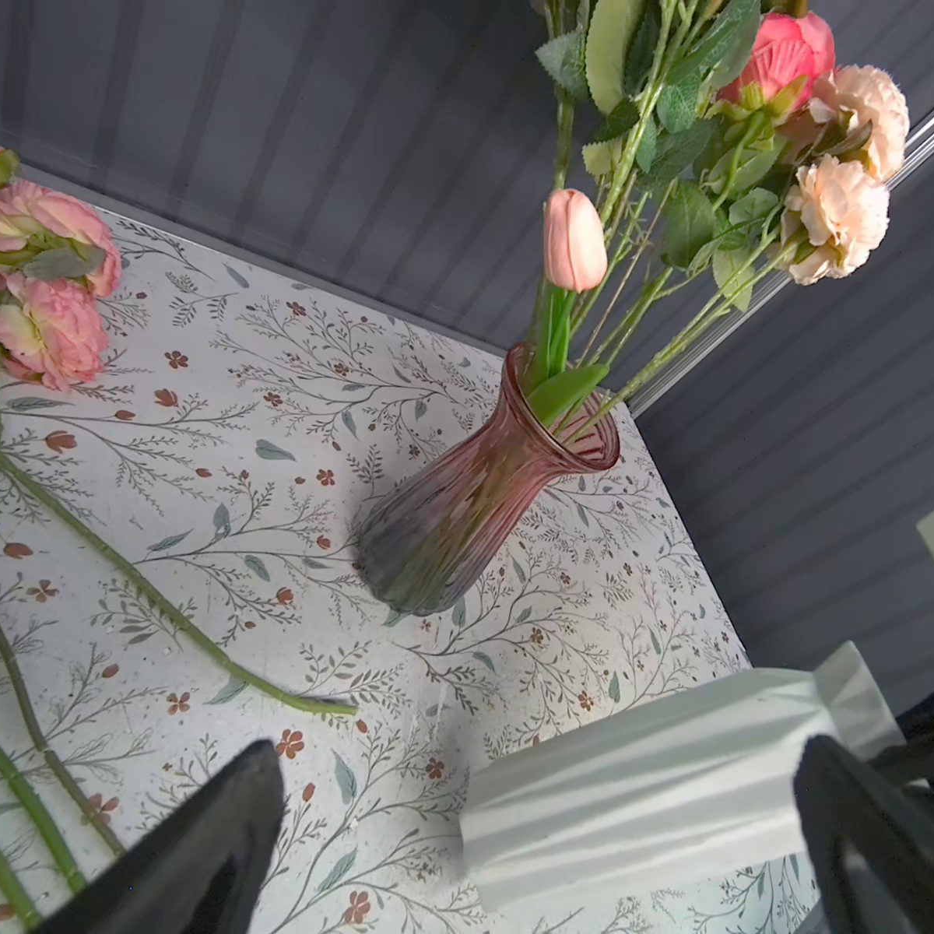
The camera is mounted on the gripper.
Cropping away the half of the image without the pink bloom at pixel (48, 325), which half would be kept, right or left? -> left
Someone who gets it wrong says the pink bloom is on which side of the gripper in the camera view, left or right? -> right
